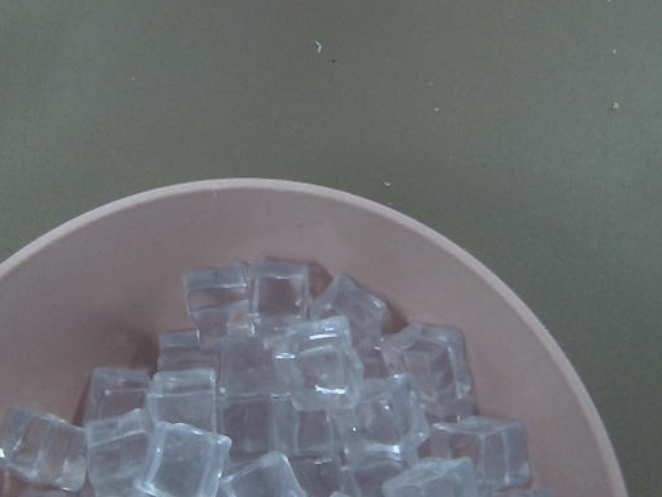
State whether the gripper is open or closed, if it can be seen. No gripper is visible.
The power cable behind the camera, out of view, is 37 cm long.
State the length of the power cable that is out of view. 37 cm
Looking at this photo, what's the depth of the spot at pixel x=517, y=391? About 7.3 inches
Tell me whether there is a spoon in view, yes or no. No, there is no spoon in view.
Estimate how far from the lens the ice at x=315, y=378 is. About 7.8 inches
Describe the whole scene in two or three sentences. A round, pale pink bowl or plate holds a pile of clear, ice-like cubes. It sits on a plain grey-brown surface with a few tiny light specks scattered on it.
